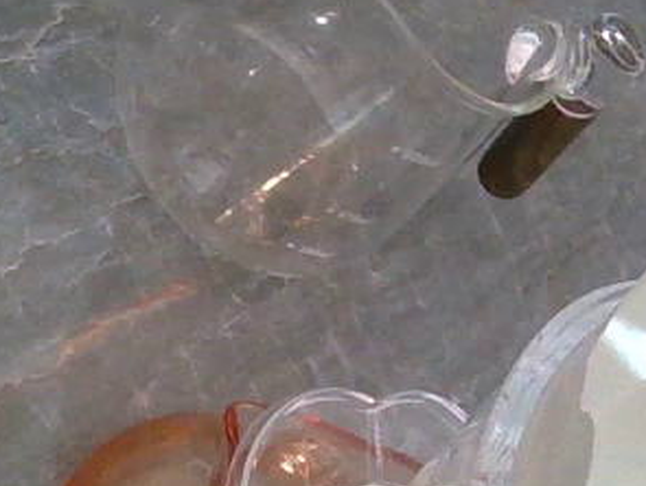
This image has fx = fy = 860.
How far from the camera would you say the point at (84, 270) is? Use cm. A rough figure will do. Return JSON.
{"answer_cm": 26}

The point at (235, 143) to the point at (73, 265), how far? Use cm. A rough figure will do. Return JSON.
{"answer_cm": 8}

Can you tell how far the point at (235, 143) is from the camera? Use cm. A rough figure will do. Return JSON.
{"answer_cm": 31}

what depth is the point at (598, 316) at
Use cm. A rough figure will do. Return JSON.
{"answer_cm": 12}

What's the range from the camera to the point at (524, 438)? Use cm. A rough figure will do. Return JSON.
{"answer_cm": 11}

